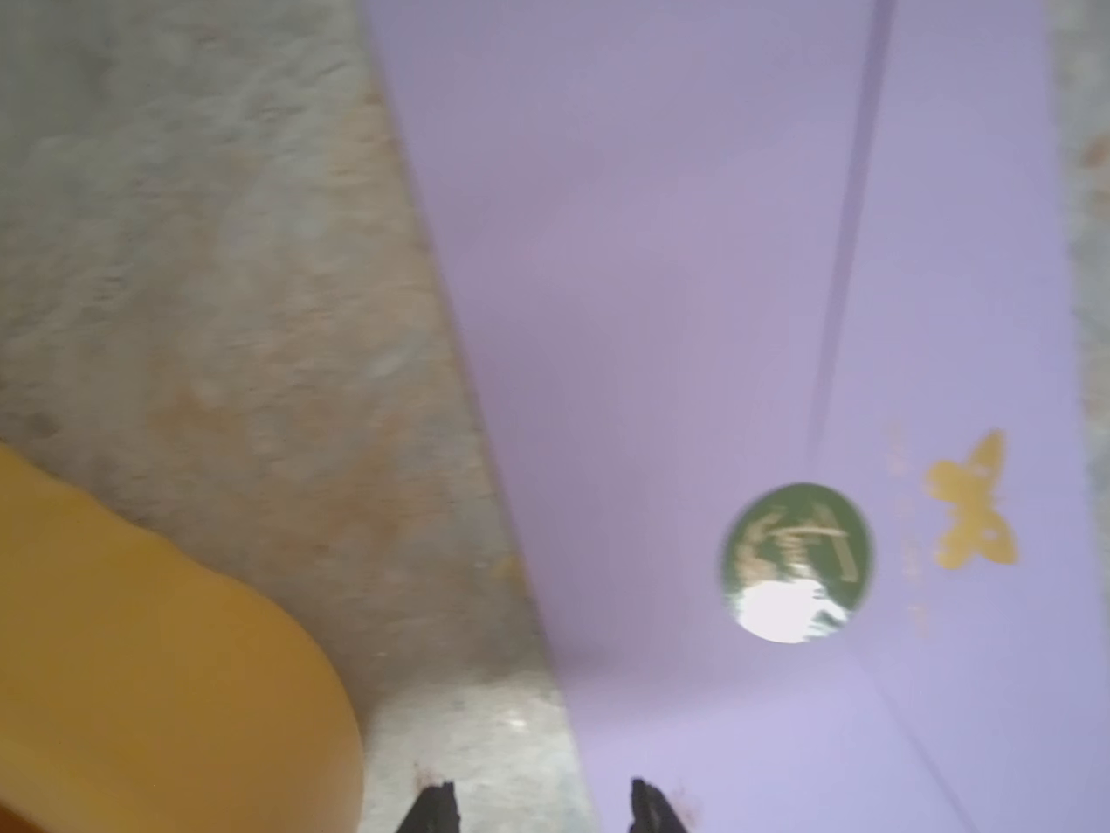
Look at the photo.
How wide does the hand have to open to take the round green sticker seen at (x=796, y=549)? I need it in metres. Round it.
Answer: about 0.03 metres
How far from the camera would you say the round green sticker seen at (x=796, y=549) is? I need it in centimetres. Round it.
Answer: about 12 centimetres
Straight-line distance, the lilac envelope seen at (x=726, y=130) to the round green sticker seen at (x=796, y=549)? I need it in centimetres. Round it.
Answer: about 7 centimetres
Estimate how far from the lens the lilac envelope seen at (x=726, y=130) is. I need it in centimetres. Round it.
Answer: about 10 centimetres
